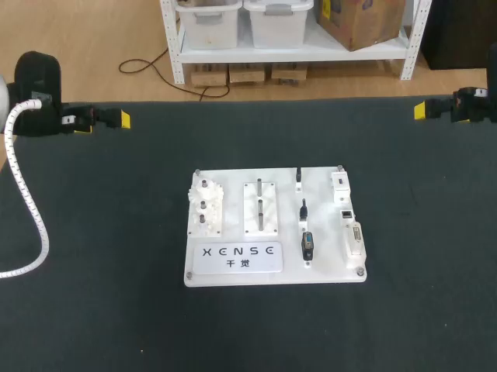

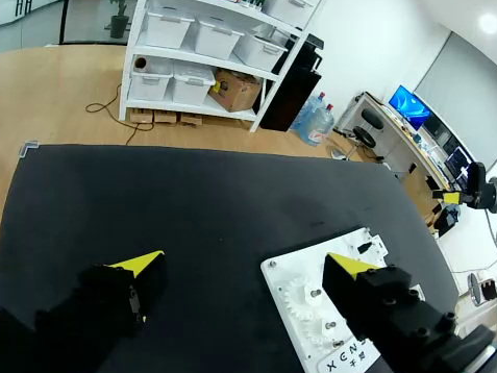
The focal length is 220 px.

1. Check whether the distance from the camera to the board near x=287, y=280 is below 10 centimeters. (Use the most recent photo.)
no
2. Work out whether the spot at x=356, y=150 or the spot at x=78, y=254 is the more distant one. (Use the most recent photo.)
the spot at x=356, y=150
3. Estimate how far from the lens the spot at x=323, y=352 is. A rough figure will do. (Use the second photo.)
23 centimeters
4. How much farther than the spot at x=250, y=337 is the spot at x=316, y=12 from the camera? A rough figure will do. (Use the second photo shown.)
90 centimeters
